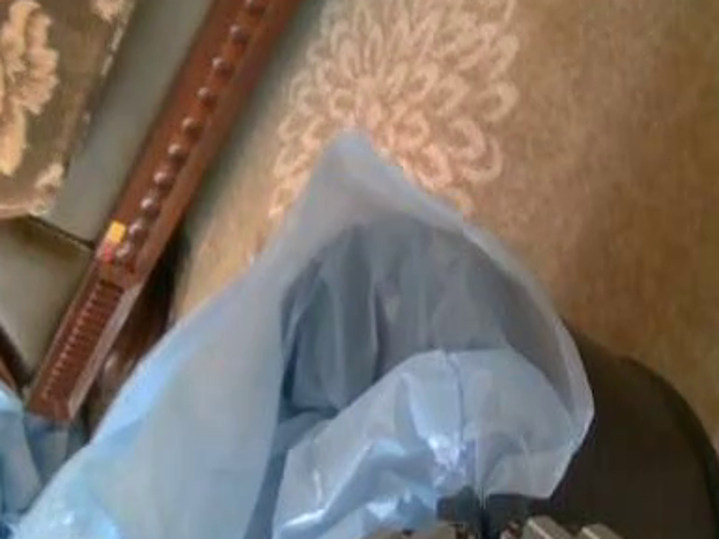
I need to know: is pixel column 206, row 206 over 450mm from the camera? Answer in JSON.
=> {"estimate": true}
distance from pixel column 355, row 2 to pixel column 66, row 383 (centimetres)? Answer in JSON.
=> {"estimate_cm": 64.5}
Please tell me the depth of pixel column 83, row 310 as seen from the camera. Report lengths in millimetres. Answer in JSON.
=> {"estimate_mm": 983}
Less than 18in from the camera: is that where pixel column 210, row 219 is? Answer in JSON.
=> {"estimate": false}
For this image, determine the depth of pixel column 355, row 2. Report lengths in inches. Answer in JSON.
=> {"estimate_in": 34.6}
